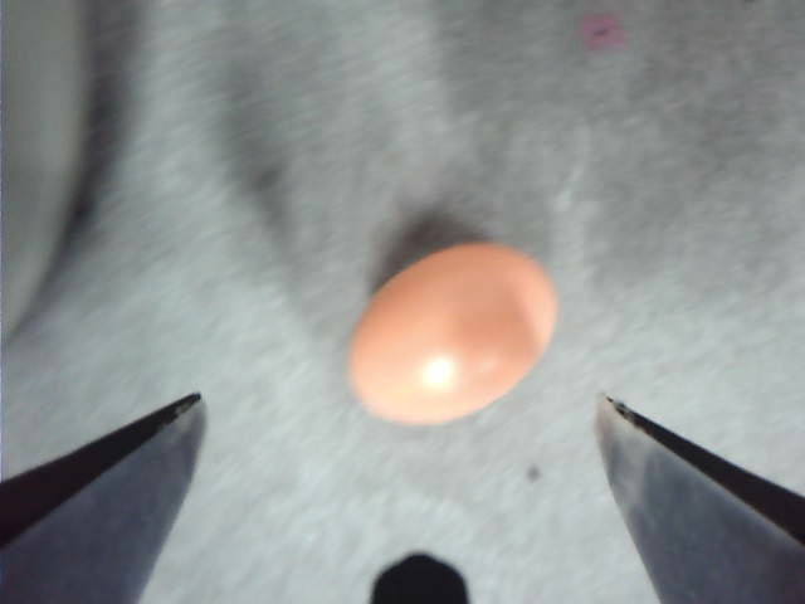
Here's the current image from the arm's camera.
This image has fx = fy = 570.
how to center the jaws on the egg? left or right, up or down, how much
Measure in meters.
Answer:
0.010 m to the right; 0.016 m up
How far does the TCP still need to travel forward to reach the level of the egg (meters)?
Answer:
0.023 m
